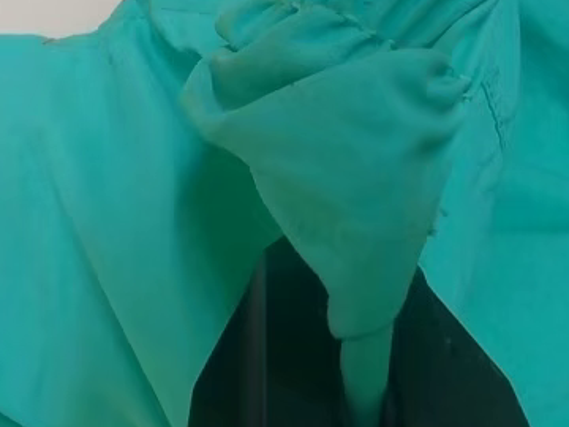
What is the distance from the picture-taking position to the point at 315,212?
0.212 ft

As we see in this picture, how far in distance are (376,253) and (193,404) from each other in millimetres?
23

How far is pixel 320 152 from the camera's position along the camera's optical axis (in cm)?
6.4

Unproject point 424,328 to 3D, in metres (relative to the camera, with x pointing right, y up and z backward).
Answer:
(0.014, -0.011, -0.063)

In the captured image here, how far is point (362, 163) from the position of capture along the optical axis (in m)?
0.062

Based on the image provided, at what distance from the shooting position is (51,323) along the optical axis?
0.149 meters

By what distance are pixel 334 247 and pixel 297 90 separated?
0.017m

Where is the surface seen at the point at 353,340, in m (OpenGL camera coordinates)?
(0.007, -0.013, -0.062)

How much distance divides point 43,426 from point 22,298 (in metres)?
0.031

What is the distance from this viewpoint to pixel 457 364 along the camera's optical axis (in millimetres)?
62

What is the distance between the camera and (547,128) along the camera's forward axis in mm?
216

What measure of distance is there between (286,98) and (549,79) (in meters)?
0.183

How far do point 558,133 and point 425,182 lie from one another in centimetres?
17.4

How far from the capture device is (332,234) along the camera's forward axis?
64mm

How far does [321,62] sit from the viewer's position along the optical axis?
74mm

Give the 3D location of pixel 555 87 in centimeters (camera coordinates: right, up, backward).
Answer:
(9.5, 4.4, -21.9)

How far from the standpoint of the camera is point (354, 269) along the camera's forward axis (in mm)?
62
